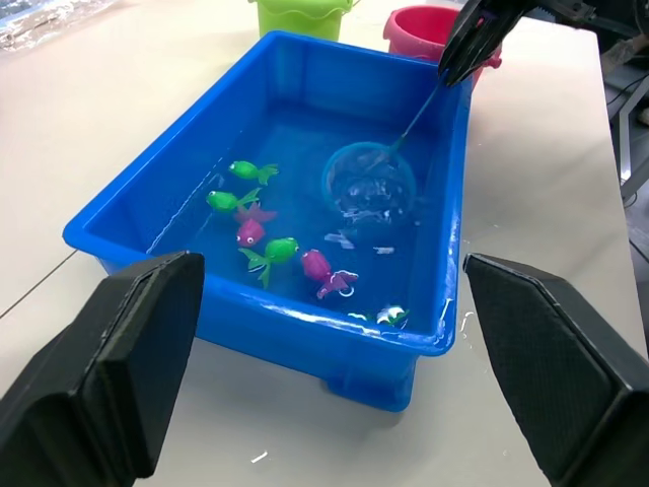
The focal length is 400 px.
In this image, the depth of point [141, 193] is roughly 23 centimeters.
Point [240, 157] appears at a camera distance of 33 centimeters.
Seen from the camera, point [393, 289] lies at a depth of 25 centimeters.
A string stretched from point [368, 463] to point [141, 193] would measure 19 centimeters.
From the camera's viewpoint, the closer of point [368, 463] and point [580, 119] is point [368, 463].
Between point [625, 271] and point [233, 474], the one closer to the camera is point [233, 474].
